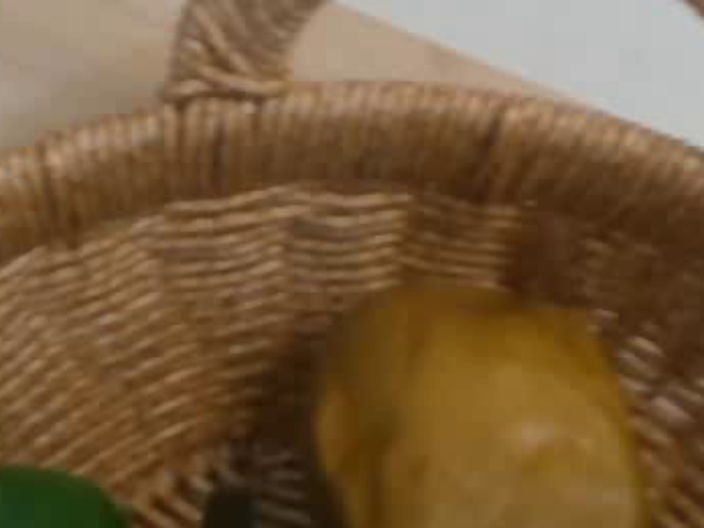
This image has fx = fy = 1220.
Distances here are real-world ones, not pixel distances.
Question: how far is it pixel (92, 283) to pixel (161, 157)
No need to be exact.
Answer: 0.03 meters

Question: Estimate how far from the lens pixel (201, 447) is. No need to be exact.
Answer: 0.25 meters

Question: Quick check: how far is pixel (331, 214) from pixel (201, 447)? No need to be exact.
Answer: 0.06 meters

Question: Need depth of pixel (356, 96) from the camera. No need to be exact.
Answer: 0.22 meters

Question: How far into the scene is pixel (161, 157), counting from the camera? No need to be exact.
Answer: 0.22 meters

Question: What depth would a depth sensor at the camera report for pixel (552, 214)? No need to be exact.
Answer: 0.23 meters

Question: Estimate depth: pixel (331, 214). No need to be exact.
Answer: 0.23 meters

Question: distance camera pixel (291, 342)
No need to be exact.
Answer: 0.24 meters

